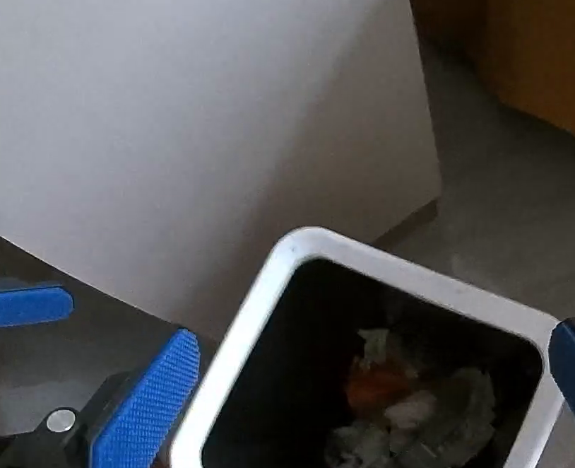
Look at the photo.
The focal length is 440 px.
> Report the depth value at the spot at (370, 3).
Around 25.2 cm.
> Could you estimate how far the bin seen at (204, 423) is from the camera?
Around 26.9 cm.
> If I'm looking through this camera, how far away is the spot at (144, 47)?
Around 21.5 cm.
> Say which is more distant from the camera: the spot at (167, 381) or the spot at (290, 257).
The spot at (290, 257).
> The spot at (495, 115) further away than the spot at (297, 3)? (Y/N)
Y.
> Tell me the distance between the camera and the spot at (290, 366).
Around 35.2 cm.
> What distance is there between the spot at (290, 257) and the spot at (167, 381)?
Around 19.9 cm.
